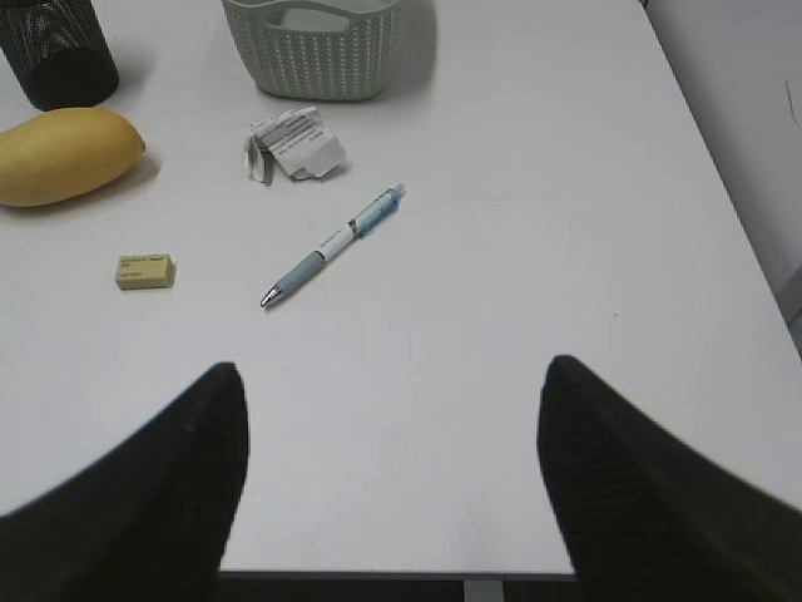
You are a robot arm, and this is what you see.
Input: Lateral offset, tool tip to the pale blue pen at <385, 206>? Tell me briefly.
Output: About 0.1 inches left.
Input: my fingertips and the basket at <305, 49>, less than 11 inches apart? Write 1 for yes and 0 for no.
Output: 0
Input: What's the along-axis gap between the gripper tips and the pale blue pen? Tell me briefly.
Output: The pale blue pen: 13.1 inches.
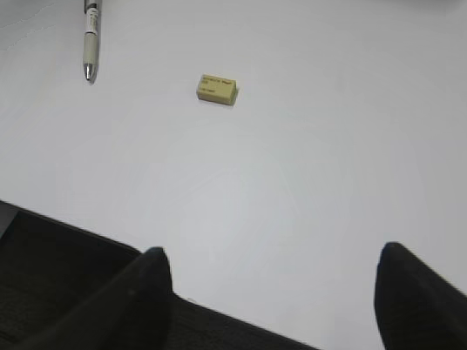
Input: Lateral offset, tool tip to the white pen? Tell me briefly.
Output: About 6.6 inches left.
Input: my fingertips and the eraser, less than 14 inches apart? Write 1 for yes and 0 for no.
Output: 1
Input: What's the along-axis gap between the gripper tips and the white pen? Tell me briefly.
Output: The white pen: 12.9 inches.
